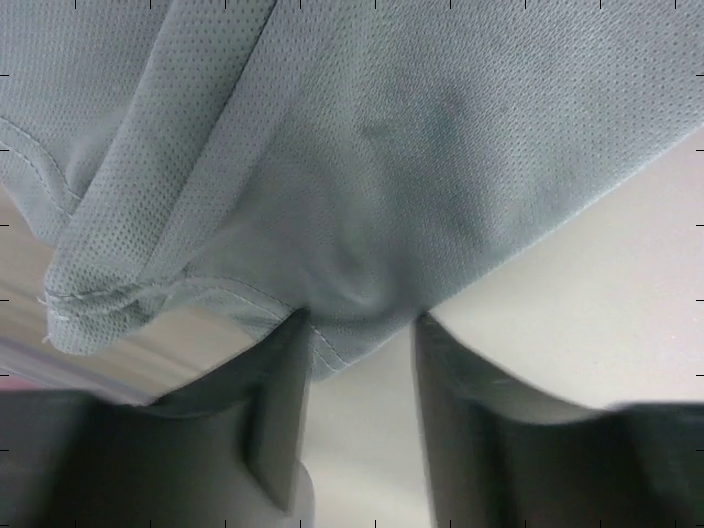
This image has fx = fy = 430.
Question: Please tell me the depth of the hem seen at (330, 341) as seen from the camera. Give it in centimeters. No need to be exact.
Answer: 16 centimetres

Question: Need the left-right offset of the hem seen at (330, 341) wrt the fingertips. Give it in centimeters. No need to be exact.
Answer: Left by 1 centimetre

